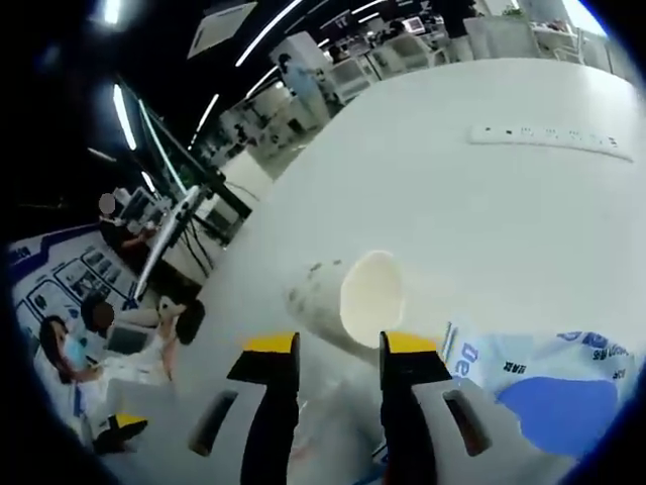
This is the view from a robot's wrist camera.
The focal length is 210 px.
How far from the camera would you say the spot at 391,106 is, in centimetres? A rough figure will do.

46 cm

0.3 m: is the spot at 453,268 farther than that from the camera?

no

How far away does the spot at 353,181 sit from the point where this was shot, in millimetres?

322 mm

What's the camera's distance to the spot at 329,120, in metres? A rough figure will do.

3.22 m

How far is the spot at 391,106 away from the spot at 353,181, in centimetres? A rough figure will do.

30 cm

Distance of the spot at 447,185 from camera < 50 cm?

yes

